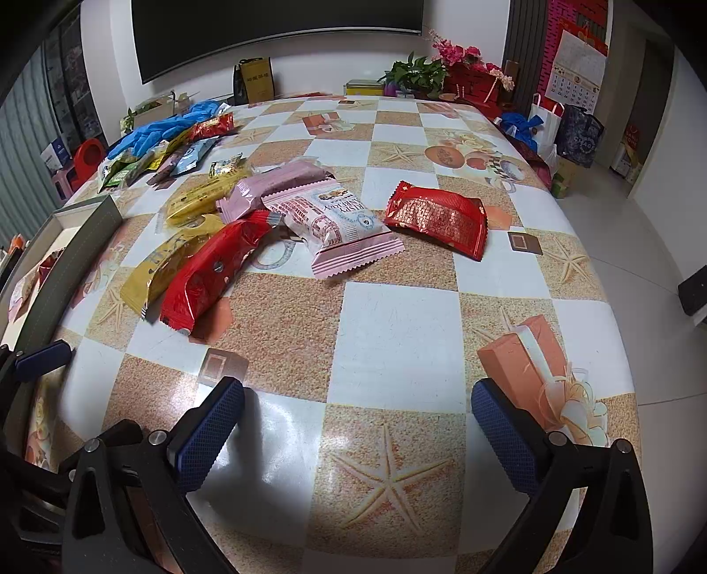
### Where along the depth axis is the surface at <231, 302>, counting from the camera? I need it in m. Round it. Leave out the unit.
0.14

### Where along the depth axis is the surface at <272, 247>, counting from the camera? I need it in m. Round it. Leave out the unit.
0.16

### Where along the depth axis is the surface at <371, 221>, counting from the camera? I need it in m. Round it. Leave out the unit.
0.15

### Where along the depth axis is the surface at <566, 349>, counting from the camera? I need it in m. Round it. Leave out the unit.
0.12

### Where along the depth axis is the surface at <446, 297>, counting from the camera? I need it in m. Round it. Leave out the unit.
0.14

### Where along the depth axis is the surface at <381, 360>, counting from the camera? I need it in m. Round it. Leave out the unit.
0.12

